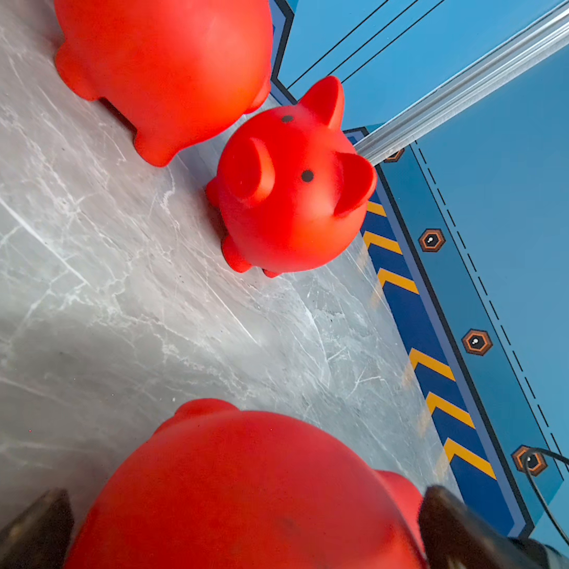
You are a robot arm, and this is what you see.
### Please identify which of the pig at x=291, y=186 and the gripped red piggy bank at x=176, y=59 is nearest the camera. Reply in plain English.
Of the gripped red piggy bank at x=176, y=59 and the pig at x=291, y=186, the one nearer the lens is the gripped red piggy bank.

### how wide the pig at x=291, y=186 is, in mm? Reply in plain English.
The real-world width of the pig at x=291, y=186 is close to 90 mm.

